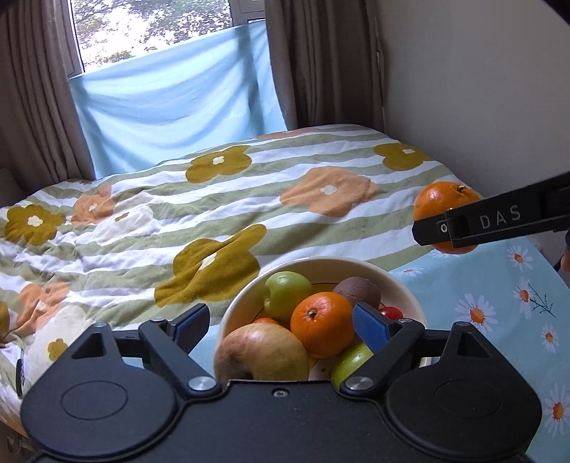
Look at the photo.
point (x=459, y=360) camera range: 0.063 m
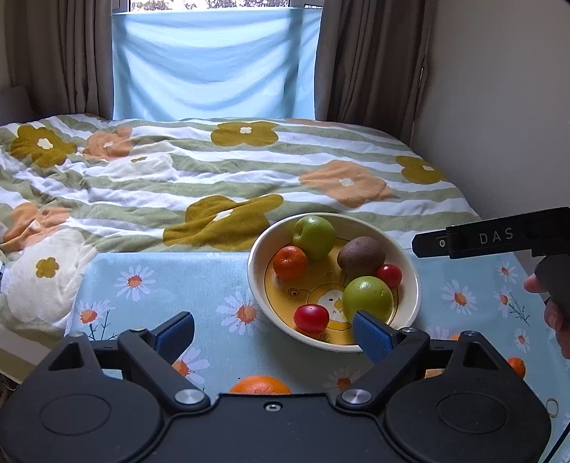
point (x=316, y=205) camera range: 0.728 m
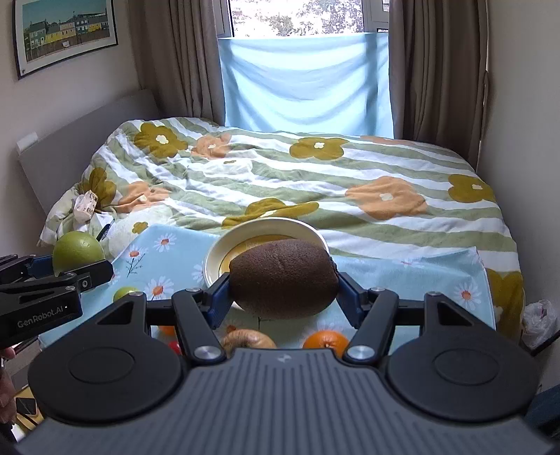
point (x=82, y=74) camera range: 1.033 m
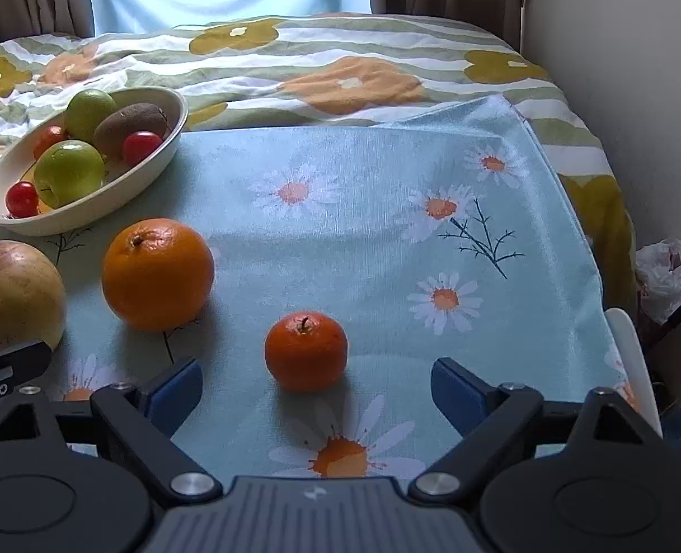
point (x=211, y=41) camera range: 0.966 m
